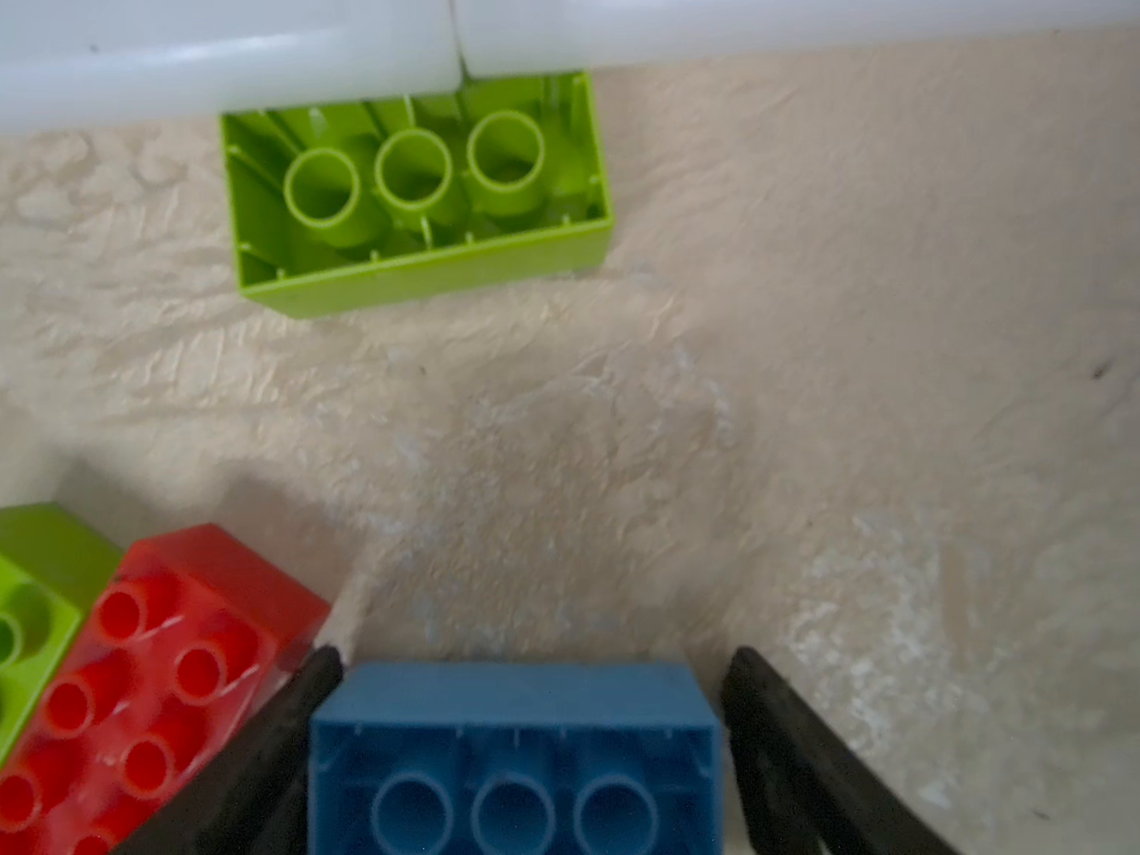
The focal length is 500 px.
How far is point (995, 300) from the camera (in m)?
0.100
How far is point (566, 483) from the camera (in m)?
0.102
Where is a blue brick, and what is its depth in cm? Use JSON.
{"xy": [467, 758], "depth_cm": 7.8}
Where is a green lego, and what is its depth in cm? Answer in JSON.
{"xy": [404, 198], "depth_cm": 9.1}
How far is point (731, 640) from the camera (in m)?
0.098
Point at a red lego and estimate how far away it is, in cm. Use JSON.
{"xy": [197, 632], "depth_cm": 8.5}
